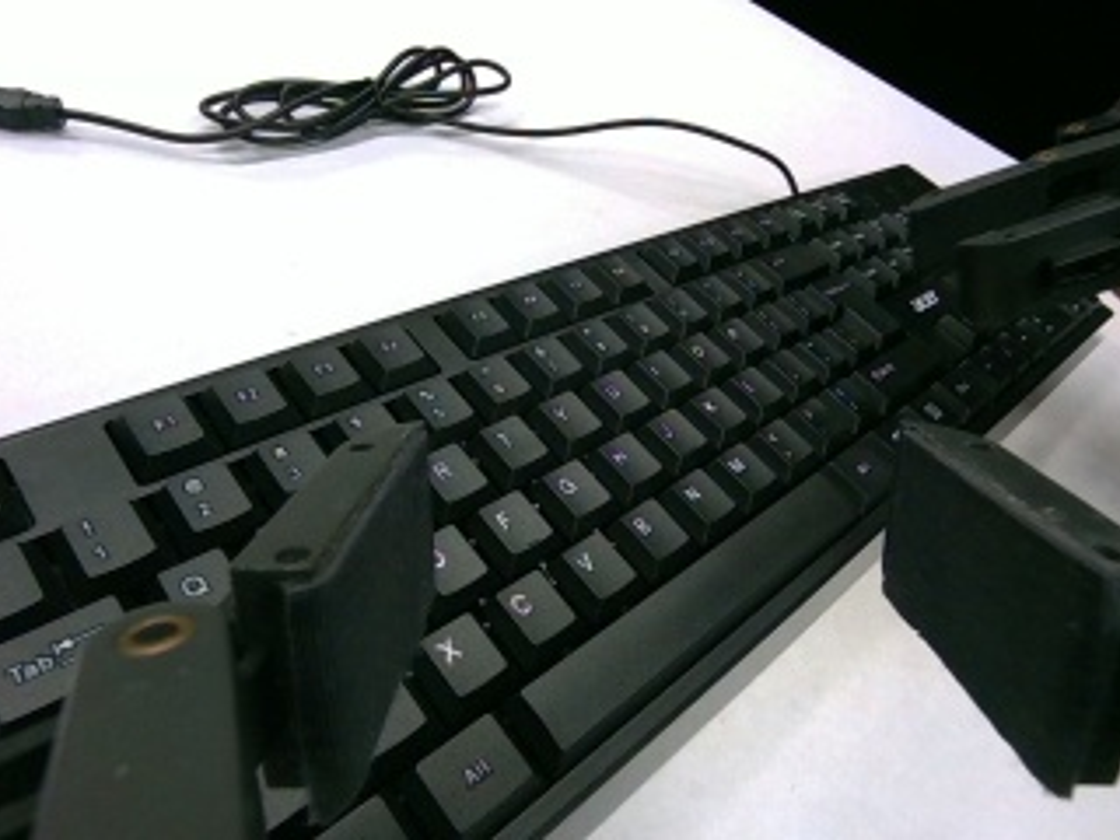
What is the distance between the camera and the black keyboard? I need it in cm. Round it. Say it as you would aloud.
Twenty-two centimetres.
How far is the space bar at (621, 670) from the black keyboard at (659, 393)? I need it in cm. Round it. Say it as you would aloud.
Nine centimetres.
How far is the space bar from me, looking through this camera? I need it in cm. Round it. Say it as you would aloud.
Sixteen centimetres.
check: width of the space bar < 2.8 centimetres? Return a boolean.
True
